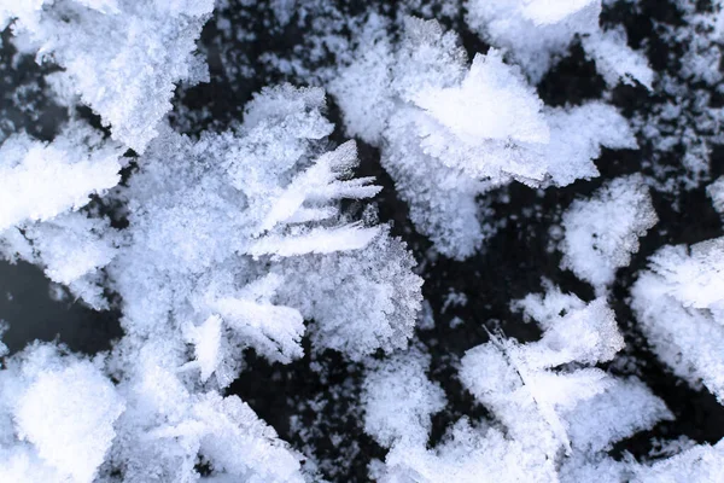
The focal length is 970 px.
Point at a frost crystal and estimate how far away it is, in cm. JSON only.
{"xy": [465, 129], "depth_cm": 9.9}
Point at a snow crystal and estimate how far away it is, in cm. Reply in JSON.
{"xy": [606, 230], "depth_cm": 10.4}
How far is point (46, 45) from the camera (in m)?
0.099
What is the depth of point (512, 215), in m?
0.106
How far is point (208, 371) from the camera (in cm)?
10.0
